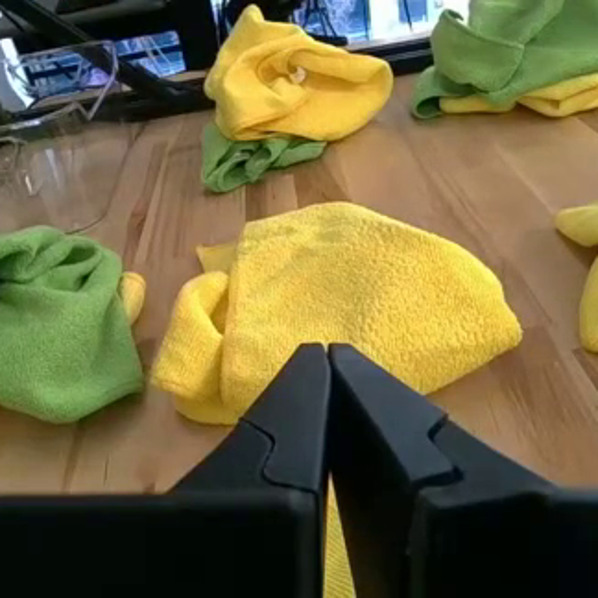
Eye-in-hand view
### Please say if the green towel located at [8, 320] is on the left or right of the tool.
Left

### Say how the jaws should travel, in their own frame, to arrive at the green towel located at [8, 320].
16.4 cm left, 9.2 cm down, 21.1 cm forward

